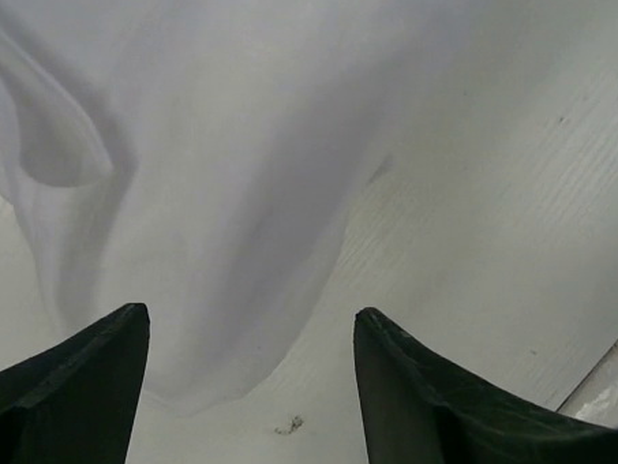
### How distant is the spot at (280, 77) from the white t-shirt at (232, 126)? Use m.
0.031

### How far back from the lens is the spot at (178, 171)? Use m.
0.246

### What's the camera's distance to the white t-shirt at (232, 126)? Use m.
0.246

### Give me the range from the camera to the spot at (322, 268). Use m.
0.273

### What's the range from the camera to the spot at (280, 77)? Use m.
0.244

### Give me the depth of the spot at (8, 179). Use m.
0.232

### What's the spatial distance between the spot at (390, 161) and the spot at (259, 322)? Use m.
0.104

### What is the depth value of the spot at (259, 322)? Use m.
0.273

